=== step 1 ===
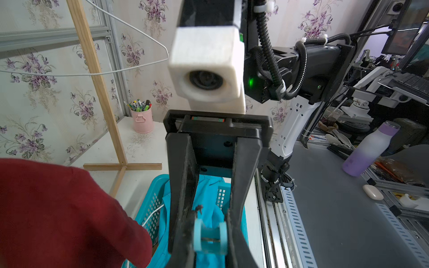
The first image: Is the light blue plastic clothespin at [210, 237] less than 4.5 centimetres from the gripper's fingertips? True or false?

True

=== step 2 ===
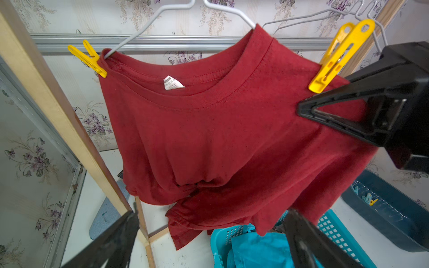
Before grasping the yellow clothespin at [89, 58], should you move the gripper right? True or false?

False

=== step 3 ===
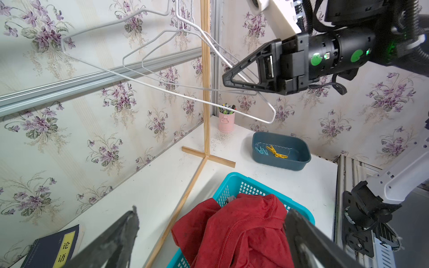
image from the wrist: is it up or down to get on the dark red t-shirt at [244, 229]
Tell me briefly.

Down, in its own frame.

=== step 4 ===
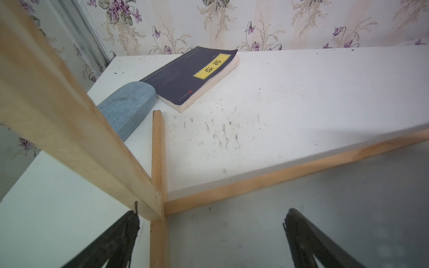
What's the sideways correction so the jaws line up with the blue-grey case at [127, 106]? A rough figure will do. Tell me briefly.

Probably 13 centimetres left.

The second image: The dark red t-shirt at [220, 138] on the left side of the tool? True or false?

False

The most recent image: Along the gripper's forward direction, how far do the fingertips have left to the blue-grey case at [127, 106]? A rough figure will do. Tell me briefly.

Around 16 centimetres to go.

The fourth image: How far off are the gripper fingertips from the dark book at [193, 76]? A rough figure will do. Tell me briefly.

Looks like 26 centimetres.

